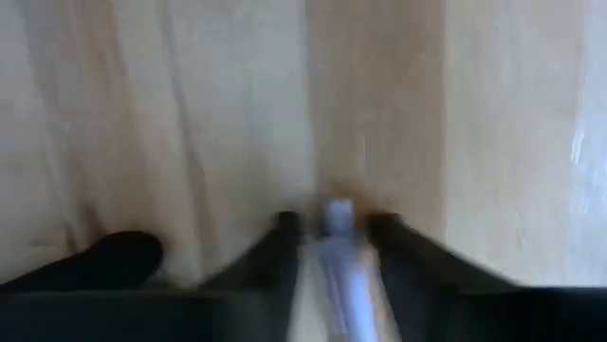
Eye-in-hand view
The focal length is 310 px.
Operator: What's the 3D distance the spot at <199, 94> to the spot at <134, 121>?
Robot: About 1.9 cm.
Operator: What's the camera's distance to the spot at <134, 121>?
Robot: About 8.1 cm.
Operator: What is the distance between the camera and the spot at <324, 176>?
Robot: About 8.8 cm.
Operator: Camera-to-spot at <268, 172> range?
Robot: About 8.6 cm.
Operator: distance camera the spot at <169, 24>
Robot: About 7.5 cm.
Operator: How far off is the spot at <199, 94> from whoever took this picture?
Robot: About 8.0 cm.
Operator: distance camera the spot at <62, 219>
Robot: About 8.8 cm.
